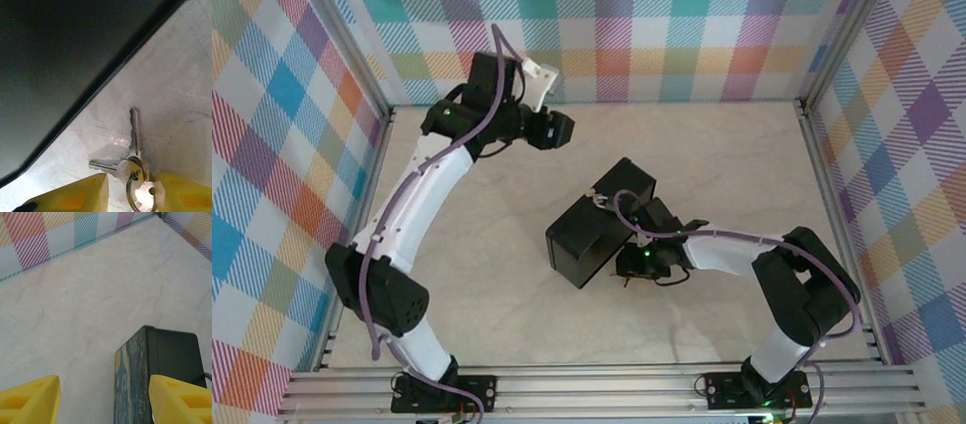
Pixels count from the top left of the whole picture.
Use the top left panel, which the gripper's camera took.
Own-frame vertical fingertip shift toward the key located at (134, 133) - up
